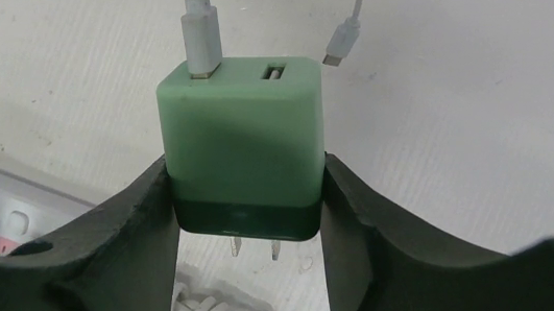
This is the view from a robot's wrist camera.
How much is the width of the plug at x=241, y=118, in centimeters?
4.1 centimetres
